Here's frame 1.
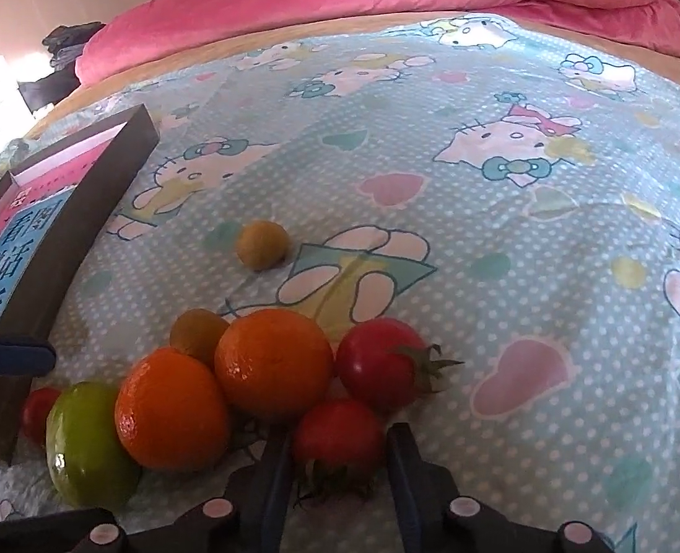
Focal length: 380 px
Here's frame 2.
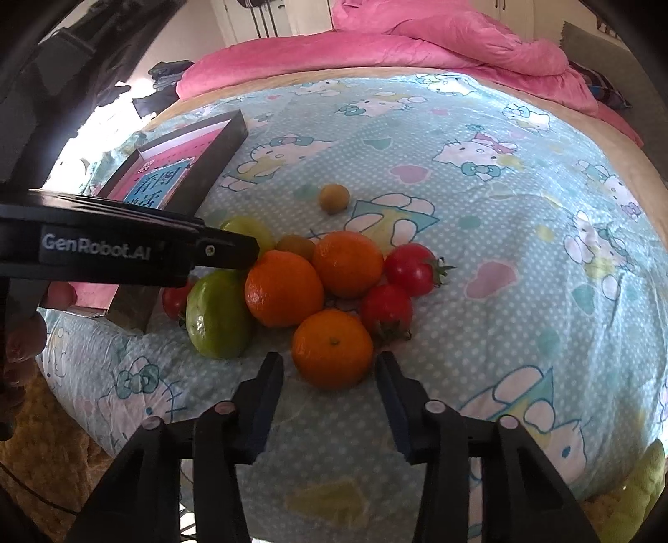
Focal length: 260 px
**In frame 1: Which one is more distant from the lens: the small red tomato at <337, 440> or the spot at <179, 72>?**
spot at <179, 72>

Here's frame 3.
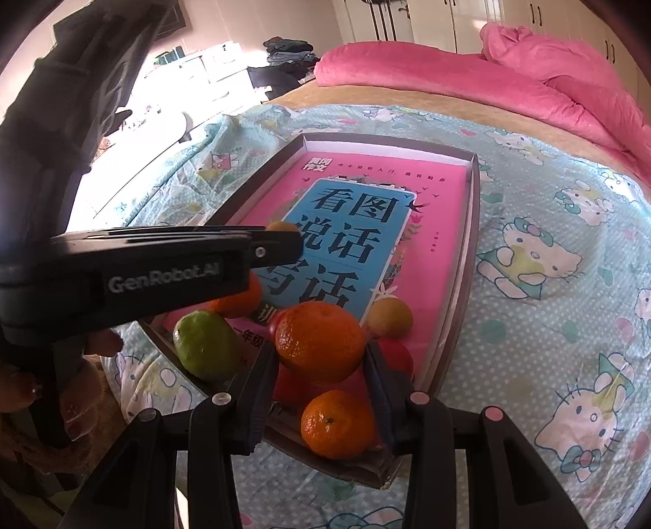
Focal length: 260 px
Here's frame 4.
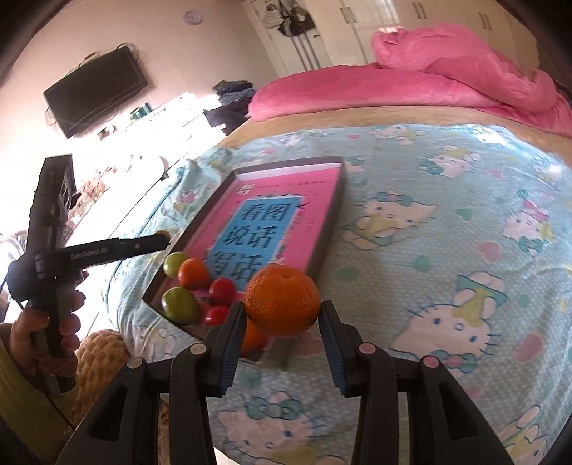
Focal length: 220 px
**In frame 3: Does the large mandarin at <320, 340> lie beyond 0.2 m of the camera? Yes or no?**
no

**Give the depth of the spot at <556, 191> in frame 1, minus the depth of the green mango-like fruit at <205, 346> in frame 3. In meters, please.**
0.038

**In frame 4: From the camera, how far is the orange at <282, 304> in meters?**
0.104

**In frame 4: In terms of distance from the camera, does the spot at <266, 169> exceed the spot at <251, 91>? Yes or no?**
no

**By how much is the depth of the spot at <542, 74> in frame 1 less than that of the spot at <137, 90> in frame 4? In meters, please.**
0.737

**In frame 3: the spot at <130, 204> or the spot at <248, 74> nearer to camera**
spot at <130, 204>

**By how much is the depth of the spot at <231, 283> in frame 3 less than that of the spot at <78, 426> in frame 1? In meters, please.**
0.032

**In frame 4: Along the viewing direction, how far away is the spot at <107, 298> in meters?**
0.388

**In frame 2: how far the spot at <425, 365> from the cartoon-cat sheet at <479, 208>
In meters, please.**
0.132

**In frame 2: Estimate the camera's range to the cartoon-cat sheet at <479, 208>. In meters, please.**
0.167

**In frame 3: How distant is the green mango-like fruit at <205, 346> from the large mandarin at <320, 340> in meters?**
0.080

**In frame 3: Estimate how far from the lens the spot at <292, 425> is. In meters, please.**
0.125

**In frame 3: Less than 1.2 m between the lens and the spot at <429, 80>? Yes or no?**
yes

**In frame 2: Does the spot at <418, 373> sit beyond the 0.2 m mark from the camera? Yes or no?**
no

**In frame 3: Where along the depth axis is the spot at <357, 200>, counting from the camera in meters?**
0.248

